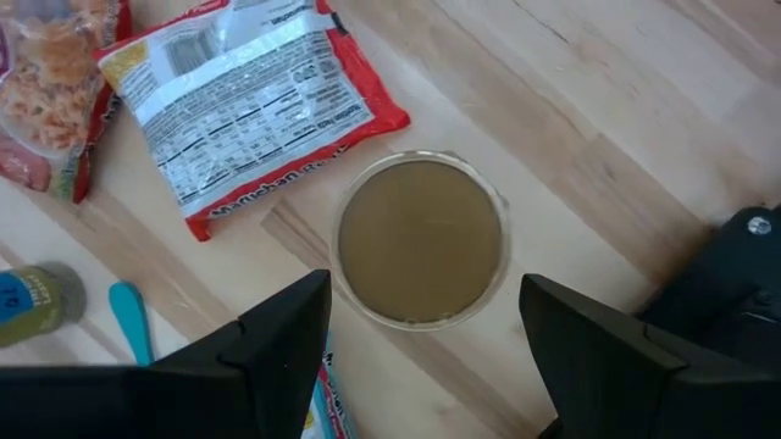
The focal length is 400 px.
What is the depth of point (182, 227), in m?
0.25
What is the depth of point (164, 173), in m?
0.22
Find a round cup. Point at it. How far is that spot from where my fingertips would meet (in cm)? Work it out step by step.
Where the fingertips would meet: at (429, 288), depth ≈ 10.9 cm
Round cup: at (421, 239), depth ≈ 12.5 cm
Forward = object depth − fingertip depth = 12.5 − 10.9 = 1.6 cm
Right of the fingertips ≈ -0.1 cm
Down from the fingertips ≈ -1.3 cm
Total distance = √(forward² + right² + down²) = √(1.6² + (-0.1)² + (-1.3)²) = 2.1 cm
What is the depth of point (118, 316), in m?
0.25
